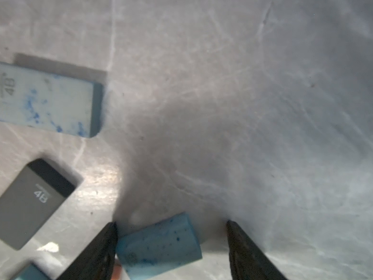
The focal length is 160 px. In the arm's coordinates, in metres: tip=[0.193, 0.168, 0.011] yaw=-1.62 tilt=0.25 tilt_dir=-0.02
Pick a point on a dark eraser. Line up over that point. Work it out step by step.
Dark eraser: at (28, 202)
Spot straight below the gripper: (173, 231)
Offset right in the picture ≈ -0.075 m
Offset up in the picture ≈ 0.022 m
Picture right, in the arm's axes = (cos(yaw), sin(yaw)) = (cos(-1.62), sin(-1.62)) = (-0.049, -0.999)
Picture up, in the arm's axes = (-sin(yaw), cos(yaw)) = (0.999, -0.049)
Move = offset right × picture right + offset up × picture up = -0.075 × (-0.049, -0.999) + 0.022 × (0.999, -0.049) = (0.026, 0.074) m
Goal = tip + move = (0.193, 0.168) + (0.026, 0.074) = (0.219, 0.242) m
Length of the move = √(0.026² + 0.074²) = 0.078 m
Lined up before the move (within 0.02 m)? 0.078 ≥ 0.02, so no
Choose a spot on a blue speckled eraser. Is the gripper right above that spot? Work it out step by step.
Blue speckled eraser: at (159, 247)
Spot straight below the gripper: (173, 231)
Offset right in the picture ≈ -0.008 m
Offset up in the picture ≈ -0.004 m
Picture right, in the arm's axes = (cos(yaw), sin(yaw)) = (cos(-1.62), sin(-1.62)) = (-0.049, -0.999)
Picture up, in the arm's axes = (-sin(yaw), cos(yaw)) = (0.999, -0.049)
Move = offset right × picture right + offset up × picture up = -0.008 × (-0.049, -0.999) + (-0.004) × (0.999, -0.049) = (-0.004, 0.008) m
Goal = tip + move = (0.193, 0.168) + (-0.004, 0.008) = (0.189, 0.176) m
Length of the move = √((-0.004)² + 0.008²) = 0.009 m
Lined up (within 0.02 m)? 0.009 < 0.02, so yes
